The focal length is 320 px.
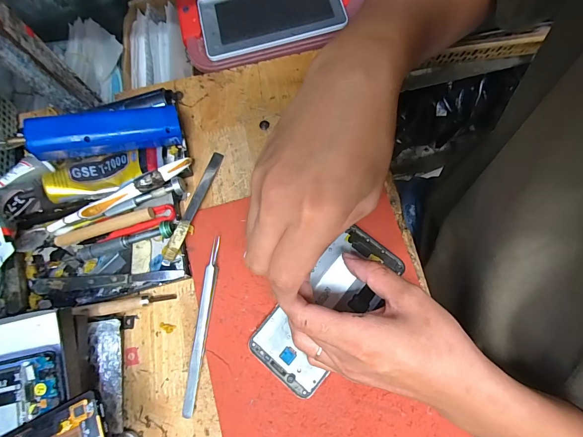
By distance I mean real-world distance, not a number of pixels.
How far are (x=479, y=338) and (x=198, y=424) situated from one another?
275mm

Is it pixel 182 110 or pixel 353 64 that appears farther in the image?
pixel 182 110

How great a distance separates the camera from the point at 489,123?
741 mm

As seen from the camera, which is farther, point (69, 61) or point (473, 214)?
point (69, 61)

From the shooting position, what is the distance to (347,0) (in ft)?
1.391

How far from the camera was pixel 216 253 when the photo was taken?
0.313 m

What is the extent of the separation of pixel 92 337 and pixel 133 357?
41 millimetres

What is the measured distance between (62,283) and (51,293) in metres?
0.012

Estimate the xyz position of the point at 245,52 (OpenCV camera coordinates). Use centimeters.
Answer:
(-5.9, -20.9, 40.7)

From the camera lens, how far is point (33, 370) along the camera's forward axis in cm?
23.2

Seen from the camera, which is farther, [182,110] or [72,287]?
[182,110]

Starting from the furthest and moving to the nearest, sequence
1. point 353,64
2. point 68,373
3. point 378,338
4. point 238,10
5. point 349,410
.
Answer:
point 238,10 > point 349,410 > point 68,373 > point 378,338 > point 353,64

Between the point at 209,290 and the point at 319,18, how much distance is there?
0.356 metres

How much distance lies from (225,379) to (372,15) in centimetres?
30.3

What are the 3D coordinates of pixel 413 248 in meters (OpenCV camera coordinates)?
(0.118, 0.028, 0.311)

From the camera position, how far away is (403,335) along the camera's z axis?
21.5 centimetres

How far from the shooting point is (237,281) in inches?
12.18

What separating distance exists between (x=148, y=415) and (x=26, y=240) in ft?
0.640

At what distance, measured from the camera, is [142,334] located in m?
0.304

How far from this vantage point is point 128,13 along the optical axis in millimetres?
501

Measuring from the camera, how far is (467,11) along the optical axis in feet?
0.800

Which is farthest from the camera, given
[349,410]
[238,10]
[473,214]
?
[238,10]

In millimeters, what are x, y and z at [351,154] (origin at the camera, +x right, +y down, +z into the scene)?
(32, -34, 173)
